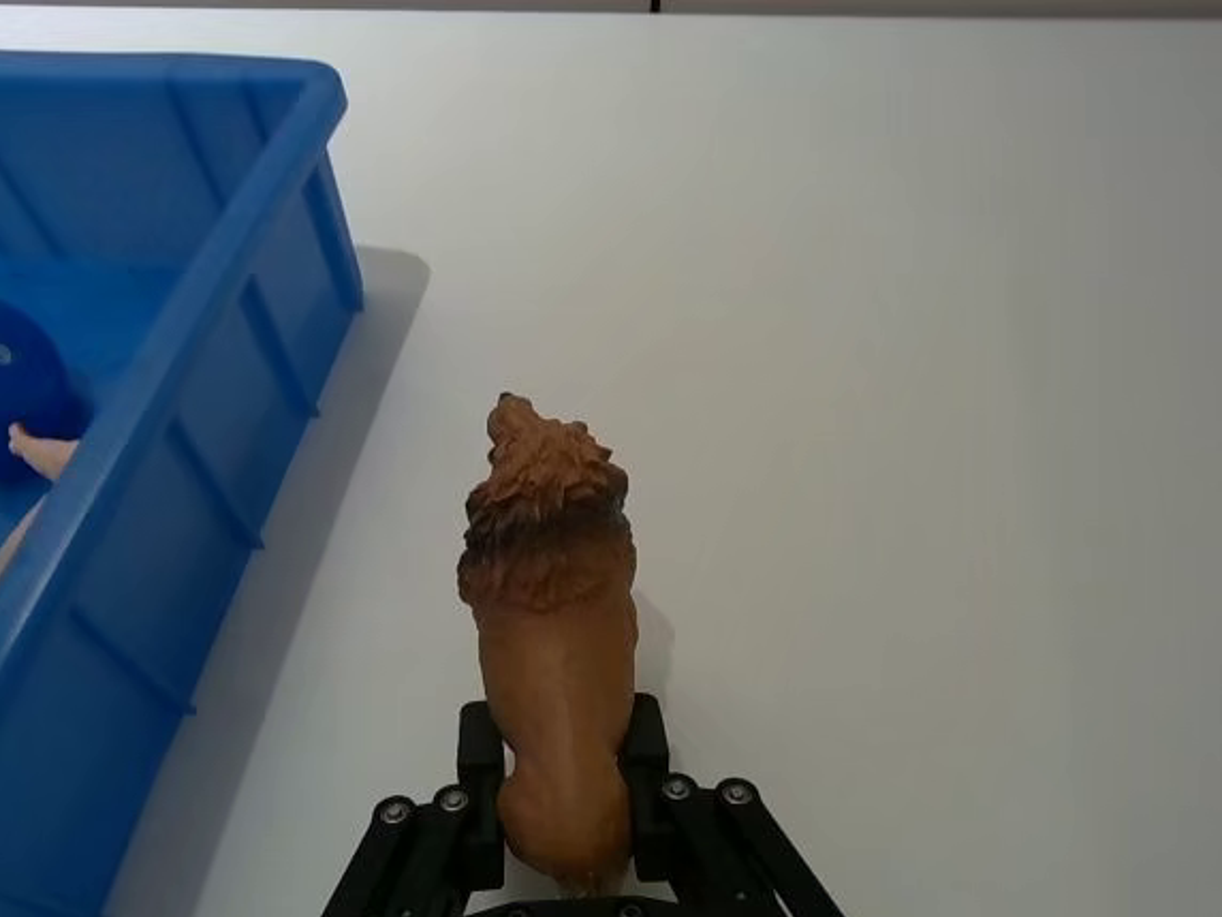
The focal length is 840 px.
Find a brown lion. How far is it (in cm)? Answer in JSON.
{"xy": [550, 620], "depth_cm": 16.1}
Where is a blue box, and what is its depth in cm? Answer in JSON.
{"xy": [178, 492], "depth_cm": 18.4}
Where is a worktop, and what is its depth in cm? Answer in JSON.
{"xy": [923, 321], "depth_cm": 26.1}
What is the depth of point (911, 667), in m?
0.20
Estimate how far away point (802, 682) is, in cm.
19.7
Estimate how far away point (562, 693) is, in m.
0.16
